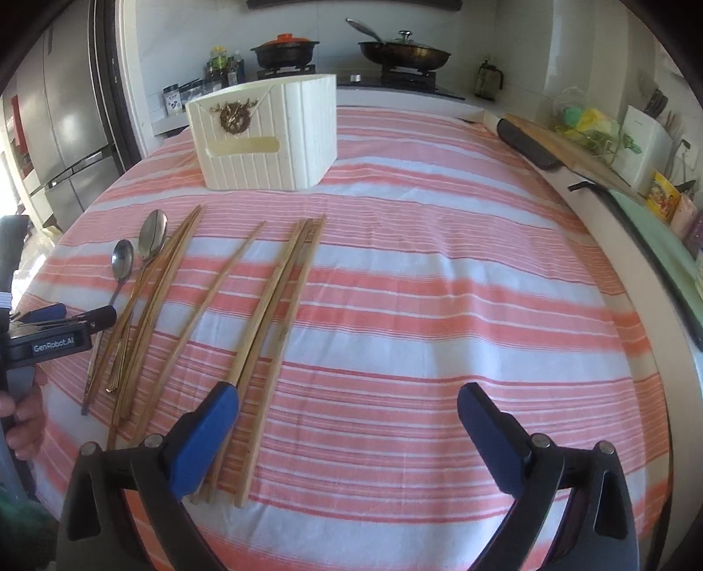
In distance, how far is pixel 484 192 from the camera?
0.950 ft

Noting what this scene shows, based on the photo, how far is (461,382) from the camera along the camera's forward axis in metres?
0.146

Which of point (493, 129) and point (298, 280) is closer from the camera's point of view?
point (298, 280)

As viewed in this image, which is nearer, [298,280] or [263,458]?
[263,458]

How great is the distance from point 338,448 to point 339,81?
2.940 ft

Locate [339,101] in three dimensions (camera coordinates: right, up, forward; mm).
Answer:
(-19, 535, 568)

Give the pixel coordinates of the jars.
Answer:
(175, 99)

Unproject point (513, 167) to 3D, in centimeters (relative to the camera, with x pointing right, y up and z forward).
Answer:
(29.6, 24.2, 36.8)

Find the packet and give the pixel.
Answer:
[664,198]

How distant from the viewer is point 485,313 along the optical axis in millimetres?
176

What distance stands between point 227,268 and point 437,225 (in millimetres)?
192

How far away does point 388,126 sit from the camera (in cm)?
45.4

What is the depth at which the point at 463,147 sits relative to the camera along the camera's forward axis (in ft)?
1.287

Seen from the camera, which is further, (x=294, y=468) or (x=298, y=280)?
(x=298, y=280)

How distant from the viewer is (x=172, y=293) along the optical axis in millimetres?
189

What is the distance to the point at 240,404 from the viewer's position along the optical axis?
0.137 metres

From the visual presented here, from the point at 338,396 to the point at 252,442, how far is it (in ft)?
0.179

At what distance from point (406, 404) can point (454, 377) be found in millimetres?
34

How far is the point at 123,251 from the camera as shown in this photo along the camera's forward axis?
20.0 centimetres
